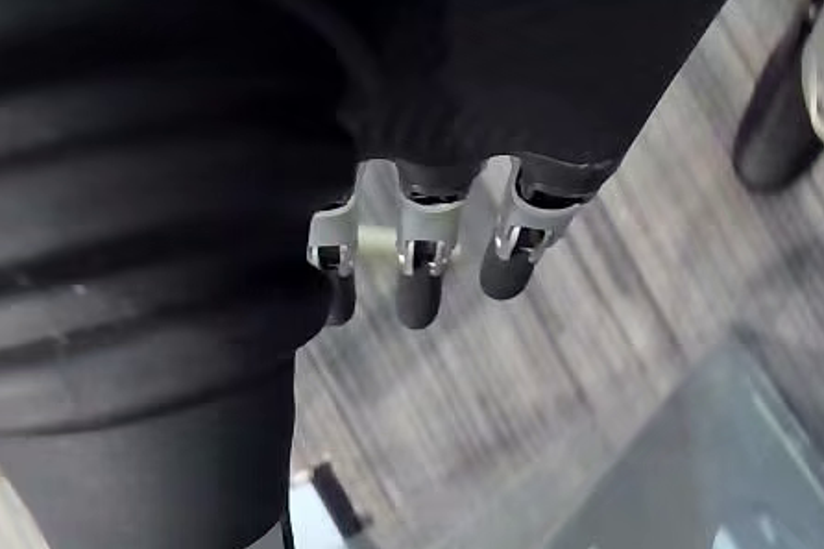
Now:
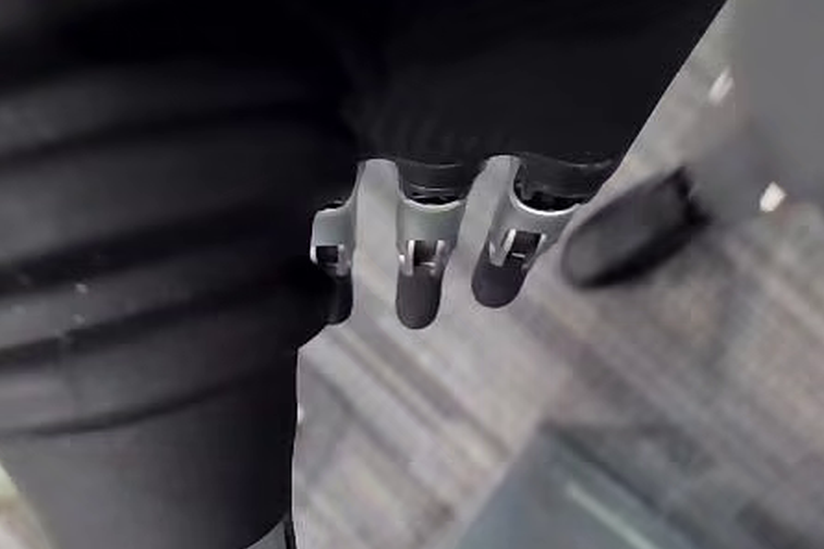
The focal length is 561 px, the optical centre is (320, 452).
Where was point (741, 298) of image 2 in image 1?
out of view
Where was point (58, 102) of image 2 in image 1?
on the gripper
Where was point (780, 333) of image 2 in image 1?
out of view
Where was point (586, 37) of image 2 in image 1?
on the gripper
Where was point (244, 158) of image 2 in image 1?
on the gripper
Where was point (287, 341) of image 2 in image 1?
on the gripper
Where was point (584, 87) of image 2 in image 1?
on the gripper
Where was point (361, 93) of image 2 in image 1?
on the gripper
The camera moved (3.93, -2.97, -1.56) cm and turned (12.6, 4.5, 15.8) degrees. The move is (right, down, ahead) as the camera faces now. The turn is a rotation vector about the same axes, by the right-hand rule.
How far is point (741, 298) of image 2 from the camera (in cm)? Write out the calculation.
Same point in image 1: out of view, so can't triangulate
Depth ≈ 50.9 cm
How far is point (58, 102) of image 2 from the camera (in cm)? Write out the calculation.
Same point in image 1: it moves with the camera, so can't triangulate
Depth ≈ 4.2 cm
